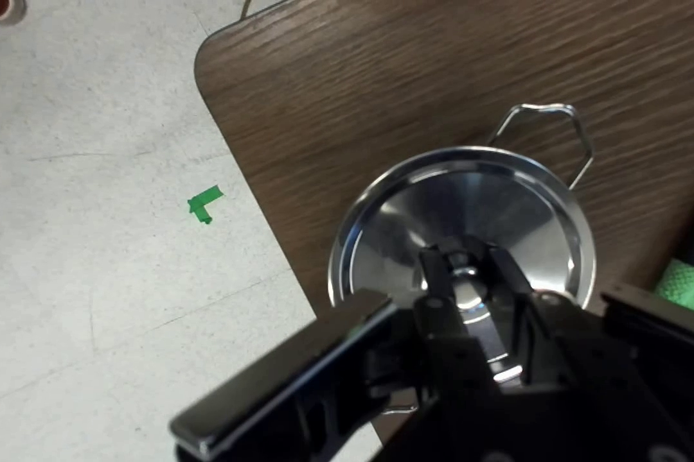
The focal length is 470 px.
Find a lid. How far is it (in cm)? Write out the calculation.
Location: (475, 191)
Edges: (343, 225), (588, 226)
Apparent size = √((588 − 343)² + (226 − 225)²) = 245 px
Real size ≈ 9.6 cm
Distance = focal length × real size ÷ apparent size = 470 × 9.6 ÷ 245 = 18.4 cm
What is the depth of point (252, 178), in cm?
20.8
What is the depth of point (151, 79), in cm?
89.2
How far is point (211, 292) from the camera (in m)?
1.07
